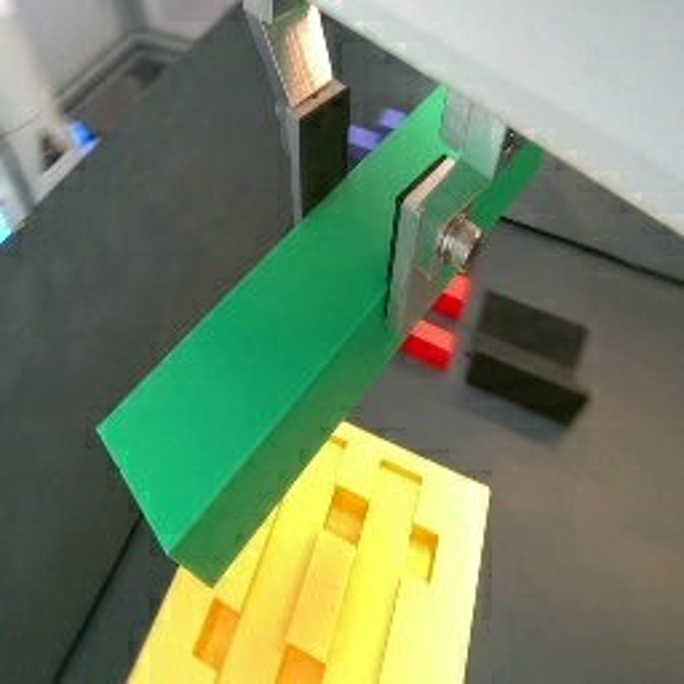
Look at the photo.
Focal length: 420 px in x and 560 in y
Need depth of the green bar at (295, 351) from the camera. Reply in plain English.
About 13.4 centimeters from the camera.
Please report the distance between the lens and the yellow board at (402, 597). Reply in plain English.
Approximately 33.0 centimeters.
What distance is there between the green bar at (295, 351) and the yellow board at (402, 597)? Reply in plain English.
The distance is about 25.5 centimeters.
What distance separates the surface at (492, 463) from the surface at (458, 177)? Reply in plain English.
approx 37.1 centimeters
